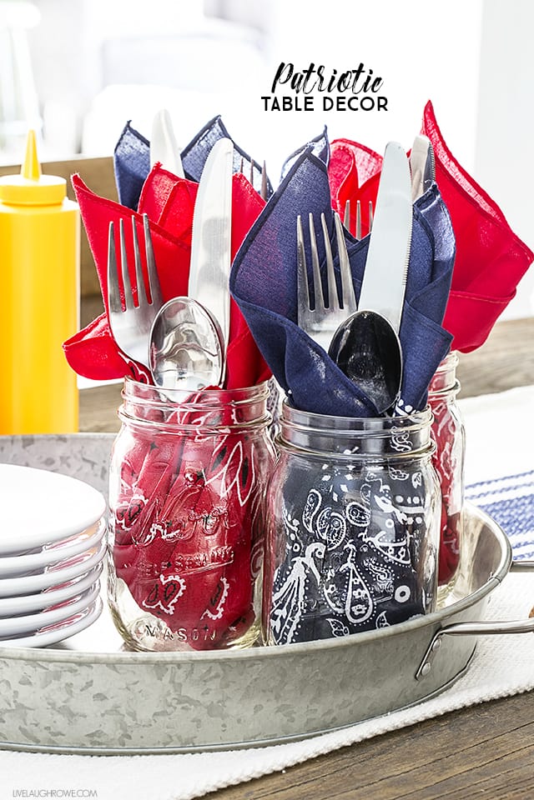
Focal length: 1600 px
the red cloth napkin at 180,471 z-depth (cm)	78.7
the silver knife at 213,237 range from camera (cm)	76.5
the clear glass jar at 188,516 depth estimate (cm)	78.3
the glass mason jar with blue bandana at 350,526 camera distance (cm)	73.9
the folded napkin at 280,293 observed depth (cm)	76.0
